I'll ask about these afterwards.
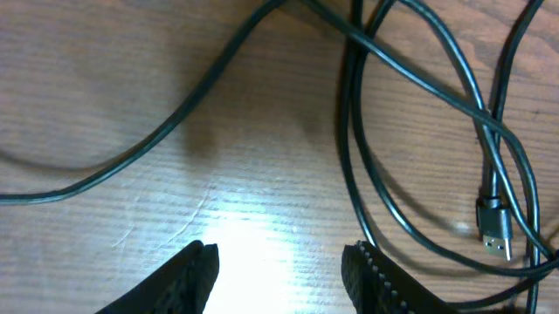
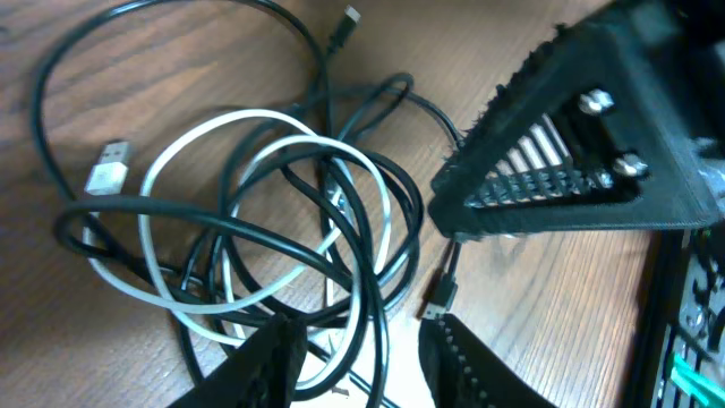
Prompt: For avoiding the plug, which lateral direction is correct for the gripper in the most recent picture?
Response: Right.

